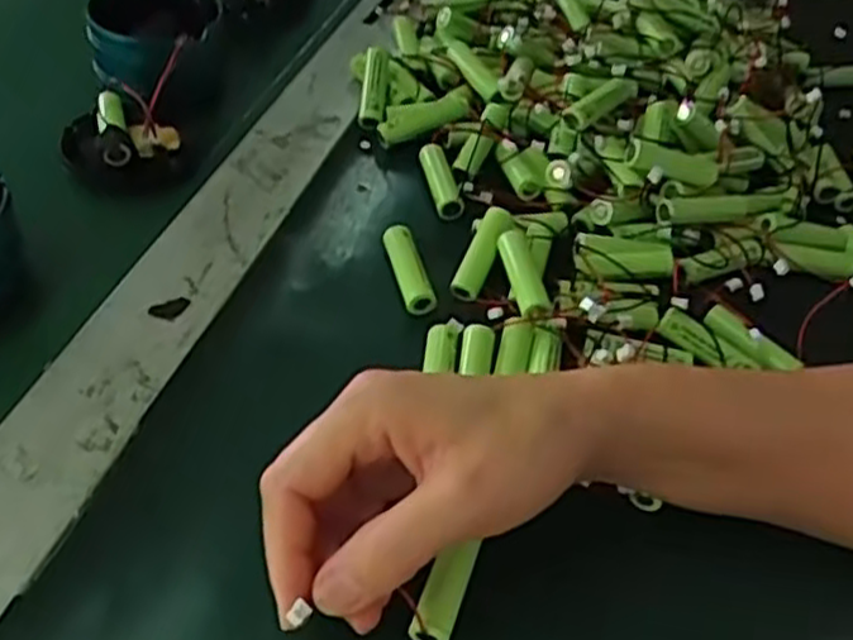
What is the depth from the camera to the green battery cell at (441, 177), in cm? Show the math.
Opposite edges: (429, 143), (454, 220)
True span parallel to the image plane ≈ 4.3 cm
Apparent span = √((454 - 429)² + (220 - 143)²) = 81 px
Focal length ≈ 900 px
Distance = focal length · true span / apparent span = 900 · 4.3 / 81 = 47.8 cm
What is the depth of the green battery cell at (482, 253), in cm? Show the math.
Opposite edges: (504, 209), (457, 297)
True span parallel to the image plane ≈ 4.9 cm
Apparent span = √((504 - 457)² + (297 - 209)²) = 100 px
Distance = focal length · true span / apparent span = 900 · 4.9 / 100 = 44.1 cm
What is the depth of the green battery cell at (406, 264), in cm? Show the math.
Opposite edges: (392, 225), (426, 314)
True span parallel to the image plane ≈ 4.6 cm
Apparent span = √((426 - 392)² + (314 - 225)²) = 95 px
Distance = focal length · true span / apparent span = 900 · 4.6 / 95 = 43.6 cm
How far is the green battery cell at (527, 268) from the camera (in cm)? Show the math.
Opposite edges: (508, 229), (537, 317)
True span parallel to the image plane ≈ 4.3 cm
Apparent span = √((537 - 508)² + (317 - 229)²) = 93 px
Distance = focal length · true span / apparent span = 900 · 4.3 / 93 = 41.6 cm
